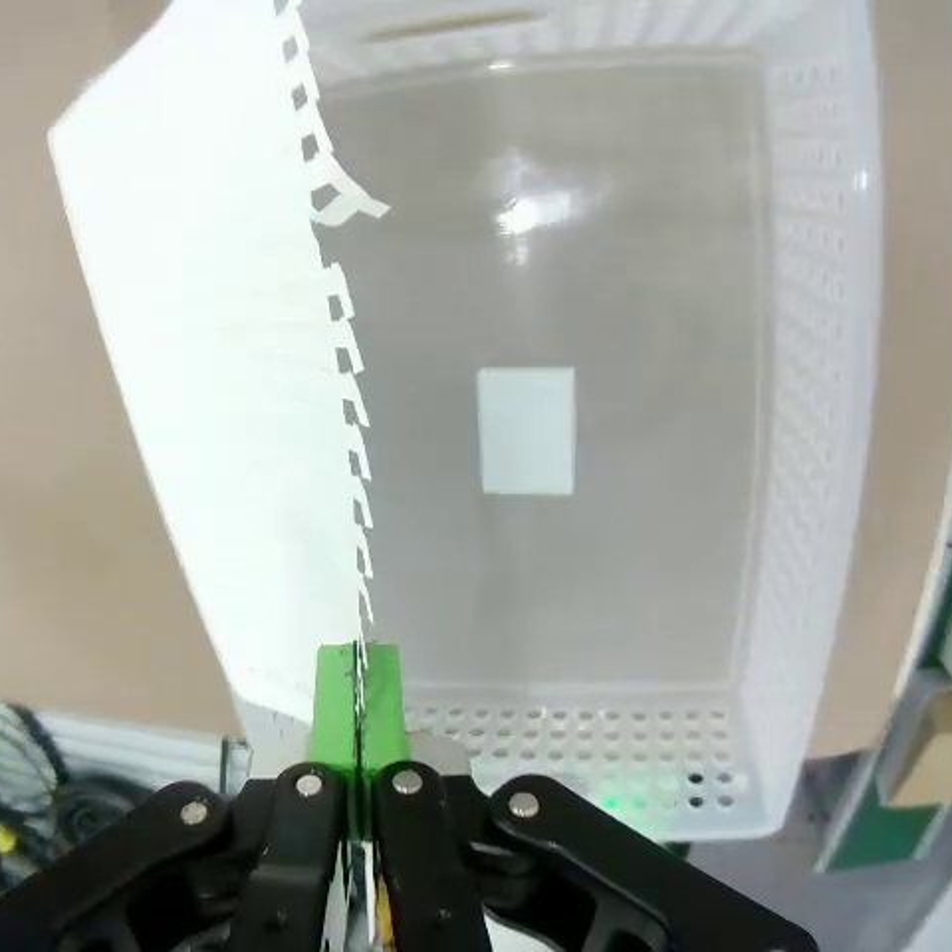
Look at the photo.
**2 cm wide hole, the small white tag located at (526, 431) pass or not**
no

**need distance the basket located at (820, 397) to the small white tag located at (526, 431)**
approximately 11.0 cm

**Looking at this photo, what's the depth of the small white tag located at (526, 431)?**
approximately 26.4 cm

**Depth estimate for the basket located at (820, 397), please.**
approximately 18.5 cm

